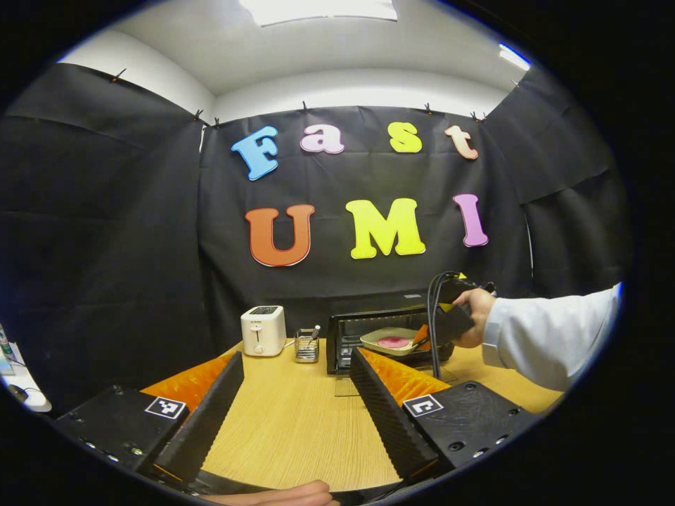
[request] What's the distance to pixel [463, 327] from the camera position?
[reply] 11.5 in
[request] What's the distance from my viewpoint to pixel [294, 121]?
[reply] 40.8 in
[request] Does pixel [324, 109] or pixel [200, 244] sit farther from the camera?
[reply] Pixel [324, 109]
